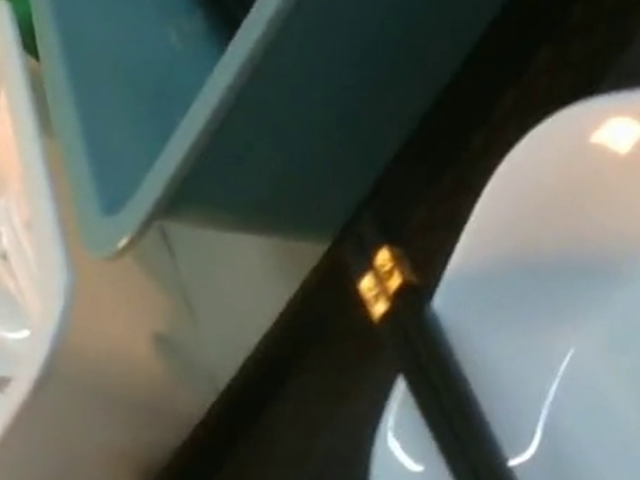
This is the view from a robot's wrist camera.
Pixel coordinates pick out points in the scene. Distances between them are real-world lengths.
straight-line distance pixel (341, 14) to pixel (449, 113)	55 mm
Euclidean pixel (98, 65)–pixel (572, 58)	187 mm
pixel (572, 58) distance from viewpoint	384 mm
farther from camera (pixel (98, 65) vs pixel (60, 260))	pixel (98, 65)
camera-to-pixel (449, 113) distance	413 mm
Euclidean distance pixel (407, 377) to pixel (60, 260)	138 mm
